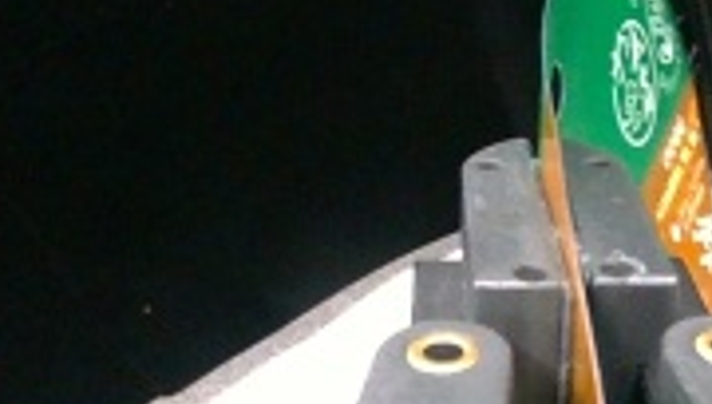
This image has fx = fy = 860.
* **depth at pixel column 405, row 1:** 1.3 m
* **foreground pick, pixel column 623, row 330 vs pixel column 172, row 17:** pixel column 623, row 330
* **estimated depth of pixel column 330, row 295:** 1.5 m
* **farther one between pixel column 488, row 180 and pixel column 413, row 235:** pixel column 413, row 235
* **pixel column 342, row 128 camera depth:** 1.3 m
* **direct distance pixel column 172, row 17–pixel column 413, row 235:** 0.6 m
